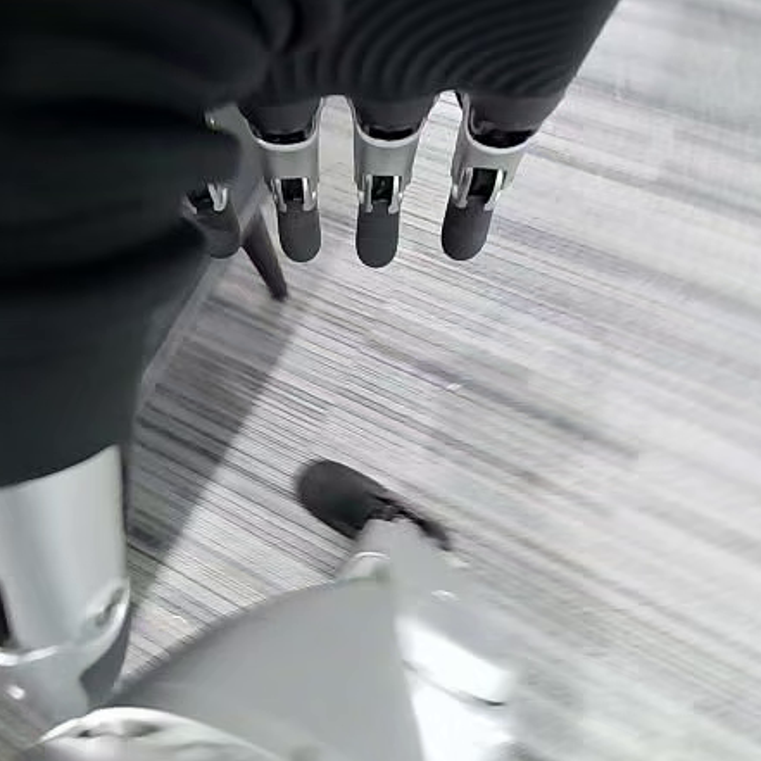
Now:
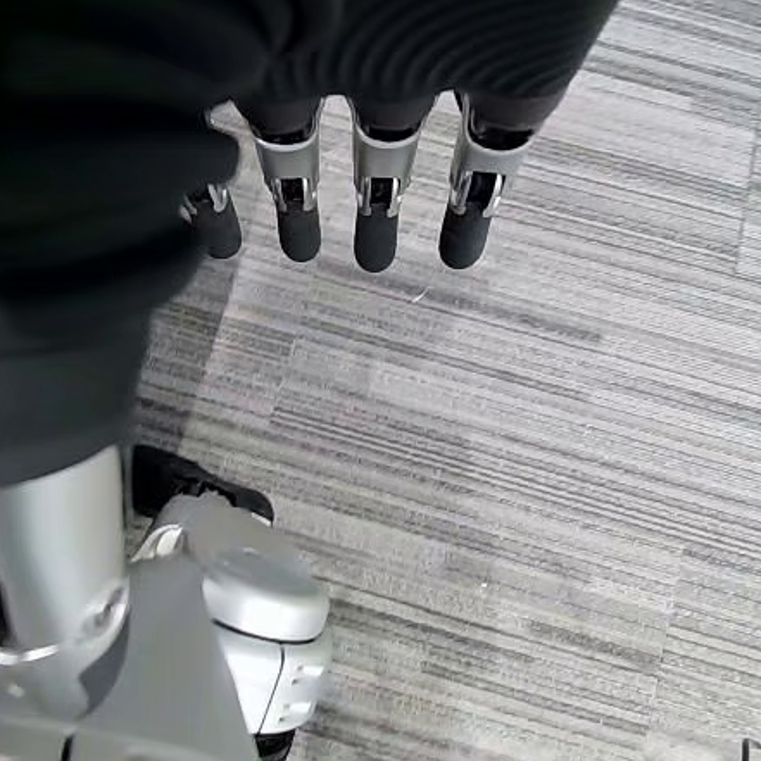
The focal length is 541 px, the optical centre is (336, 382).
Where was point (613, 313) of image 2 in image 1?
[652, 433]
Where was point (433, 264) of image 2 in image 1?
[474, 357]
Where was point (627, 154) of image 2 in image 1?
[687, 277]
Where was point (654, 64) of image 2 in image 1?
[728, 194]
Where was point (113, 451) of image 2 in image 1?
on the gripper
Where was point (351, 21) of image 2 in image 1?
on the gripper
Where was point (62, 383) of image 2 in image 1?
on the gripper
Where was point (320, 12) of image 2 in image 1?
on the gripper
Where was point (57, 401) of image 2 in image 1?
on the gripper
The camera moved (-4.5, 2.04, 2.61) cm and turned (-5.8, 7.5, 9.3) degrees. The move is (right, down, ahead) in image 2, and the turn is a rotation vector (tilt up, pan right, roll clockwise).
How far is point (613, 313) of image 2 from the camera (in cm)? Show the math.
Same point in image 1: (652, 433)
Lens distortion: small
Corrected for the turn = (652, 433) rotated by (5.8, -7.5, -9.3) degrees = (563, 334)
Shift in x = 563 − 613 = -50 px
Pixels from centre = 563 − 336 = 227 px
Depth = (focal length × move right − pixels from centre × move ahead) / shift = (541 × (-4.5) − 227 × 2.61) / (-50) = (-2434.5 − 592.47) / (-50) = -3026.97 / (-50) = 60.5 cm
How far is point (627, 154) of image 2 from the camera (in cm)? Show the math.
Same point in image 1: (687, 277)
Lens distortion: small
Corrected for the turn = (687, 277) rotated by (5.8, -7.5, -9.3) degrees = (578, 180)
Shift in x = 578 − 627 = -49 px
Pixels from centre = 578 − 336 = 242 px
Depth = (focal length × move right − pixels from centre × move ahead) / shift = (541 × (-4.5) − 242 × 2.61) / (-49) = (-2434.5 − 631.62) / (-49) = -3066.12 / (-49) = 62.6 cm
